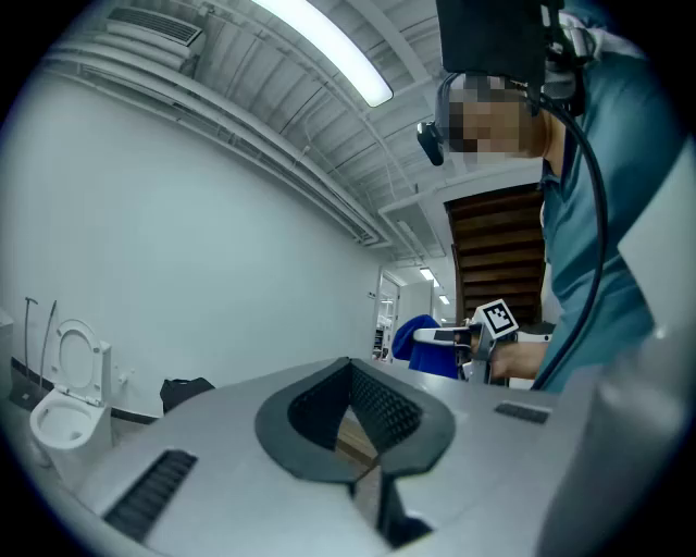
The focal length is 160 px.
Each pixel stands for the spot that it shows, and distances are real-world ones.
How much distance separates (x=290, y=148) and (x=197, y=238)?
3.620 ft

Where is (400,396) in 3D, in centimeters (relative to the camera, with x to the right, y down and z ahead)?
(2.5, 5.5, 6.5)

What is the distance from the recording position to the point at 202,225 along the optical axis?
100.5 cm

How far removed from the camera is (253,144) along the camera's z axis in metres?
1.099

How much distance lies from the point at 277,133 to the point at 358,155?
0.821 metres

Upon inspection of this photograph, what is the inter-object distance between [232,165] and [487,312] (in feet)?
6.652

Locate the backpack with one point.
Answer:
[186, 391]

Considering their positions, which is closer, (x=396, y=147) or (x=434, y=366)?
(x=434, y=366)

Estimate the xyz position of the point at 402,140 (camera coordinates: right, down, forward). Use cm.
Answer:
(54.3, -133.9, 127.2)

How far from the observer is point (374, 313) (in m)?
2.328

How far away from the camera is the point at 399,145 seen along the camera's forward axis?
1.319 m

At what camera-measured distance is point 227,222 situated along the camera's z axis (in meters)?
1.162

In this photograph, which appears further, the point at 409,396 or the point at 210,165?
the point at 210,165

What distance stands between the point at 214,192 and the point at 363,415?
1734 mm

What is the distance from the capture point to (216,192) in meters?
1.098

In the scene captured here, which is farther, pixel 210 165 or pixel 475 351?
pixel 210 165

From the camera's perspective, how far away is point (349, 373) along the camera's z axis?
3.83 inches

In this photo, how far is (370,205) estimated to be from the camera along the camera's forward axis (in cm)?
206.2
